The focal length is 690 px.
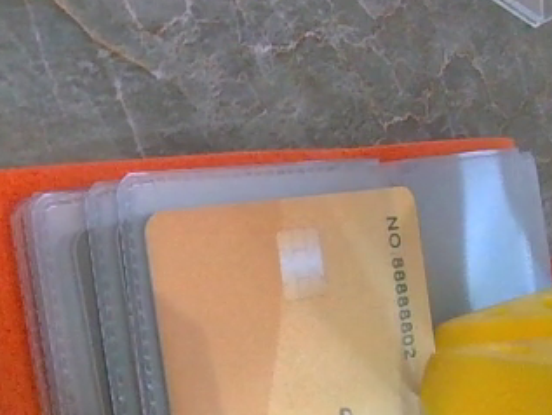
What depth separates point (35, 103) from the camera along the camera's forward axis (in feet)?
0.314

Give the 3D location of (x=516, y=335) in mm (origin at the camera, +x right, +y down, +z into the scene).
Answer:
(43, 23, 127)

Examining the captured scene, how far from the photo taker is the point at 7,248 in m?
0.085

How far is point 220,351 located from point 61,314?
0.078 ft

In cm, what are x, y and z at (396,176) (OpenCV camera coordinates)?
(2.2, -0.5, 13.4)

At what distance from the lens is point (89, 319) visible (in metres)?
0.087

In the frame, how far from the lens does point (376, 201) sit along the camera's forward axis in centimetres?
12.3

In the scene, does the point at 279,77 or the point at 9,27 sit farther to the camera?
the point at 279,77

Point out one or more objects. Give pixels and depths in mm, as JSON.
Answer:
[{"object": "gold card", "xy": [286, 354], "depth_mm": 104}]

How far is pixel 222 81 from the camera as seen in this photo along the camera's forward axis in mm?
124

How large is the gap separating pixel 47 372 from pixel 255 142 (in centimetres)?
6.0

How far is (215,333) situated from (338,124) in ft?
0.212

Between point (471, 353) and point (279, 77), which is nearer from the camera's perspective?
point (471, 353)

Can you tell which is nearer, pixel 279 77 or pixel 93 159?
pixel 93 159

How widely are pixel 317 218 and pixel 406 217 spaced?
0.021m

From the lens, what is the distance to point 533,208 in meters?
0.170

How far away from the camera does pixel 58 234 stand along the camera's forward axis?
0.086 m

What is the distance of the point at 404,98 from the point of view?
16.7 centimetres
